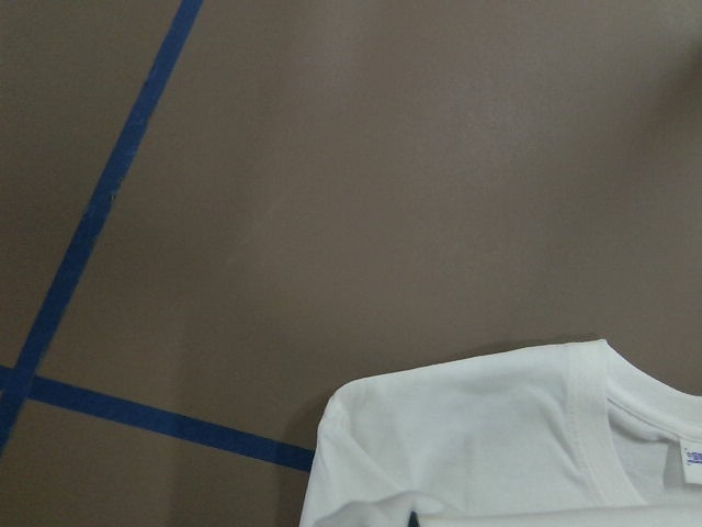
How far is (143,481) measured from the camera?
0.732ft

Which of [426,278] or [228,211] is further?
[426,278]

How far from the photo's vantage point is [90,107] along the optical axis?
0.816ft

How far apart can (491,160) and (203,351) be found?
0.198 metres

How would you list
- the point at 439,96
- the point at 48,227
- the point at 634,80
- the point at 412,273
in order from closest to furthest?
1. the point at 48,227
2. the point at 412,273
3. the point at 439,96
4. the point at 634,80

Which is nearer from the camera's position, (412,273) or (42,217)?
(42,217)

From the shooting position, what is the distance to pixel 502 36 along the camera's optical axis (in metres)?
0.329

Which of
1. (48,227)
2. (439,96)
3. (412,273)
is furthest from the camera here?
(439,96)

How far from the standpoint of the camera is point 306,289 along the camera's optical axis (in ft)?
0.854

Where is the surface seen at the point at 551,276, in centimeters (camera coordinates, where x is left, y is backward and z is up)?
(-11.9, -30.3, -0.6)

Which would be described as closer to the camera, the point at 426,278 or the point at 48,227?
the point at 48,227

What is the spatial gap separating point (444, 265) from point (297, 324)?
0.294ft

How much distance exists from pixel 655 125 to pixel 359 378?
274mm

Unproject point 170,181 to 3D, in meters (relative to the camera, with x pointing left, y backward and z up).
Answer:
(0.090, -0.253, 0.042)

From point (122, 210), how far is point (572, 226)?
0.256m

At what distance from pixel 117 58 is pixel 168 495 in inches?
8.34

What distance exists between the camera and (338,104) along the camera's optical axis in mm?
287

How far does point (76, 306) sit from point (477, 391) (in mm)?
198

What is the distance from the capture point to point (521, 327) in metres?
0.291

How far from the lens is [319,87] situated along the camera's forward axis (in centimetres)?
28.6

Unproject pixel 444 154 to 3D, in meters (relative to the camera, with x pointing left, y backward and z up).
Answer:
(-0.055, -0.300, 0.066)

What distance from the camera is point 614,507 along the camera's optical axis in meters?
0.274

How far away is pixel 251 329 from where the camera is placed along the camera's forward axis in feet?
0.816
